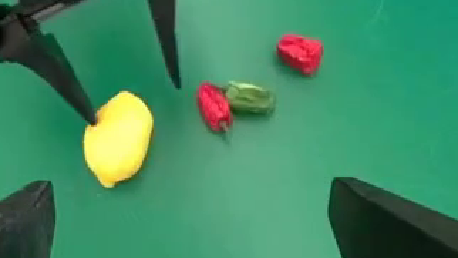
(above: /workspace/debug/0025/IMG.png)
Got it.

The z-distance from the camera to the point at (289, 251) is 348 millimeters.
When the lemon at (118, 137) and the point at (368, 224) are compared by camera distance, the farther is the lemon at (118, 137).
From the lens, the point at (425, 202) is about 367 millimeters away.
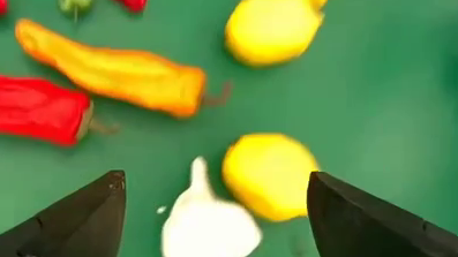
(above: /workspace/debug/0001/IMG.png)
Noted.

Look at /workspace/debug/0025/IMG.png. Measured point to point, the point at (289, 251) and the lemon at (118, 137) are 147 millimeters apart.
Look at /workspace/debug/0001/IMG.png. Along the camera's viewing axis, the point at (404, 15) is 384 millimeters out.
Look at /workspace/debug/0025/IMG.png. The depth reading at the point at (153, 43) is 398 millimeters.
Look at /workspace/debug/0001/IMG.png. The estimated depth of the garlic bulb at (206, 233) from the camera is 214 millimeters.
